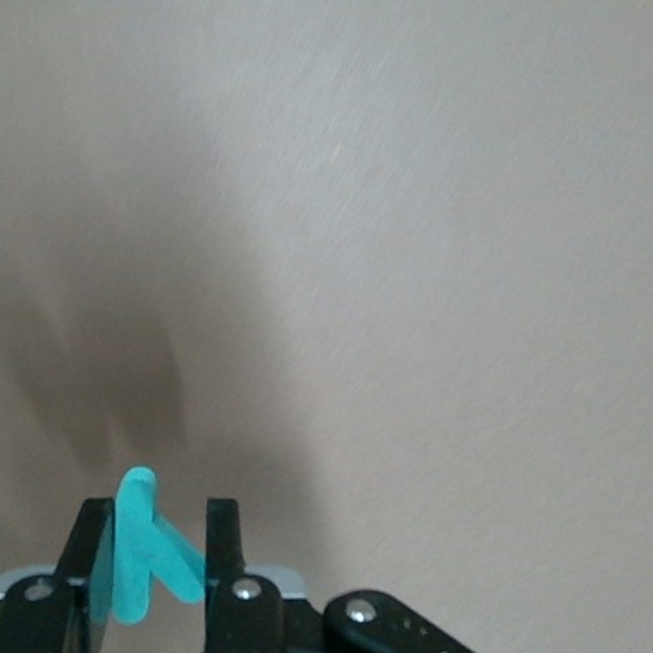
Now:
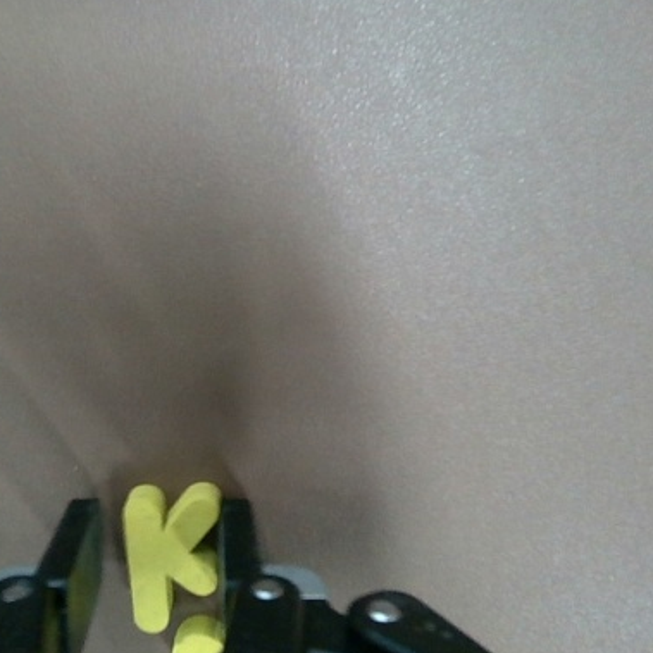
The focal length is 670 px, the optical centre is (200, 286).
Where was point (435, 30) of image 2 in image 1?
[75, 51]
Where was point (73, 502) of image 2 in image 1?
on the gripper
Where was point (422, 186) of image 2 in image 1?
[57, 171]
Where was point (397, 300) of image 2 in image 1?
[30, 260]
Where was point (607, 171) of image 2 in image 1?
[198, 179]
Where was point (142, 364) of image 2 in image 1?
out of view
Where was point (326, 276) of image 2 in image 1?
out of view
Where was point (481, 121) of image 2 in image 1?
[105, 126]
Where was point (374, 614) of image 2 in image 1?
on the gripper
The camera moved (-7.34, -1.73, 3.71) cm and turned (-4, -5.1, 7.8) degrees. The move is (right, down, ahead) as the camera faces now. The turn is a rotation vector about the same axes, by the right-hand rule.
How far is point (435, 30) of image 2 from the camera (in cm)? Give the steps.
Same point in image 1: (75, 51)
Lens distortion: small
With the camera's turn undone = (75, 51) rotated by (4, 5.1, -7.8) degrees = (99, 17)
Parallax in x = 99 − 435 = -336 px
Pixels from centre = 99 − 200 = -101 px
Depth = (focal length × move right − pixels from centre × move ahead) / parallax = (670 × (-7.34) − (-101) × 3.71) / (-336) = (-4917.8 − (-374.71)) / (-336) = -4543.09 / (-336) = 13.5 cm
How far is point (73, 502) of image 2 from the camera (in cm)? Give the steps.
Same point in image 1: it moves with the camera, so can't triangulate
Depth ≈ 15.7 cm
